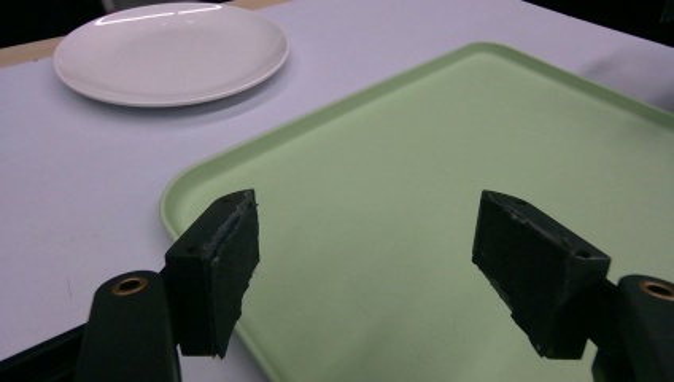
<question>The spot at pixel (304, 245): more than 0.12 m from the lens or not? (yes/no)</question>
<answer>Yes</answer>
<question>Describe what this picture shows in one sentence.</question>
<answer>Two dark gripper fingers are held open over an empty light green tray on a pale table, with a shiny white plate off to the upper left.</answer>
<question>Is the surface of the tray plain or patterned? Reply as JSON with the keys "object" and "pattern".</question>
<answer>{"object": "tray", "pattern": "plain"}</answer>
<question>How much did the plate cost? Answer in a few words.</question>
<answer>Can't tell from the photo.</answer>
